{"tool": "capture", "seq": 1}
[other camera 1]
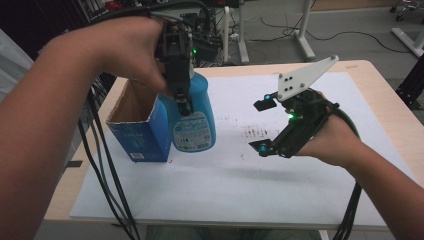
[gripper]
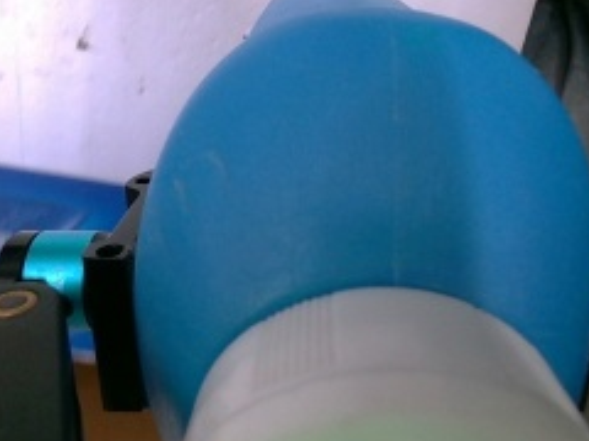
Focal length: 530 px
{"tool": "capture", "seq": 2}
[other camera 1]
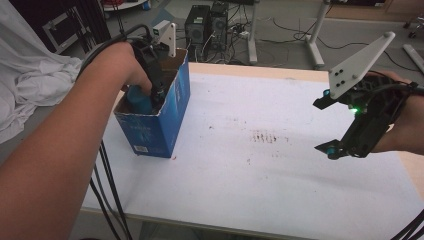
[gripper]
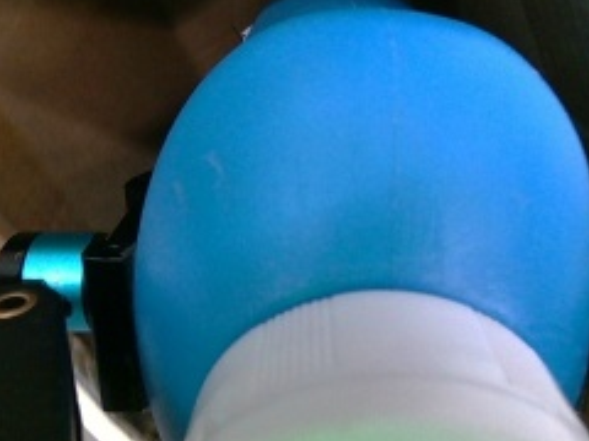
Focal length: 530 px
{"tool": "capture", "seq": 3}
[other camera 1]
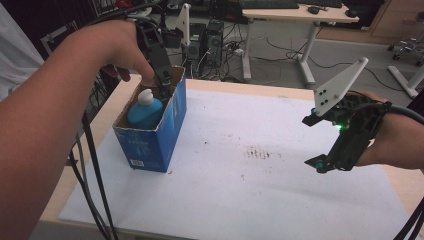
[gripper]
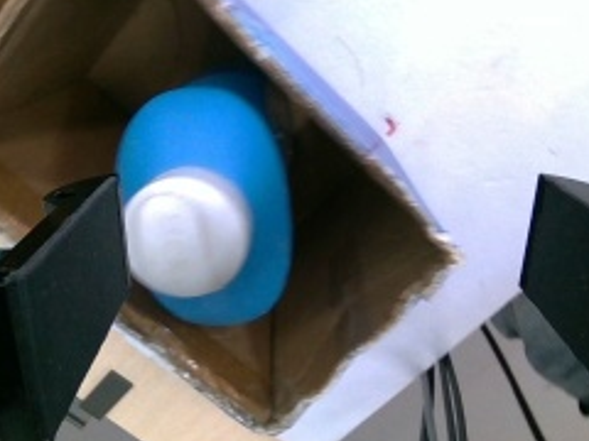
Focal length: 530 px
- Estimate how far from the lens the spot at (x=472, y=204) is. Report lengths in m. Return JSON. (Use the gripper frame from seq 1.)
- {"value_m": 0.075}
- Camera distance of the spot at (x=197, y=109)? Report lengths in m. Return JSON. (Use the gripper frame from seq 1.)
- {"value_m": 0.084}
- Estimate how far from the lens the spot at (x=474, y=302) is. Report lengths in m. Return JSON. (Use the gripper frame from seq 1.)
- {"value_m": 0.074}
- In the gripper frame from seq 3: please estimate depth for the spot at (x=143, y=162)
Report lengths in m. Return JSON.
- {"value_m": 0.152}
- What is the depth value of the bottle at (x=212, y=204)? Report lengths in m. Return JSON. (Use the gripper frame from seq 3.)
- {"value_m": 0.130}
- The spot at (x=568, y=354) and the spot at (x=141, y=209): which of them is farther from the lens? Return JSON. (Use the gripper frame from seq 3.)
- {"value": "spot at (x=568, y=354)"}
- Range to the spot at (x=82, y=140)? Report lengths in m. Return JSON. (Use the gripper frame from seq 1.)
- {"value_m": 0.329}
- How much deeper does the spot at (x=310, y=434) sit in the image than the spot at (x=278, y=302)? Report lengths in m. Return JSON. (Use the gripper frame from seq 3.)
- {"value_m": 0.132}
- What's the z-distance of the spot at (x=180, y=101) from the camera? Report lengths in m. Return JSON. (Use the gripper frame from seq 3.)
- {"value_m": 0.154}
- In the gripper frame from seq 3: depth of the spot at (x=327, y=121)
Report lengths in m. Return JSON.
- {"value_m": 0.153}
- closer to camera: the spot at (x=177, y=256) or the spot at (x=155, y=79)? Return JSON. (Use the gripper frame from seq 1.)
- {"value": "spot at (x=177, y=256)"}
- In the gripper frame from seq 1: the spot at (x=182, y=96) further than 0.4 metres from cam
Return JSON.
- {"value": false}
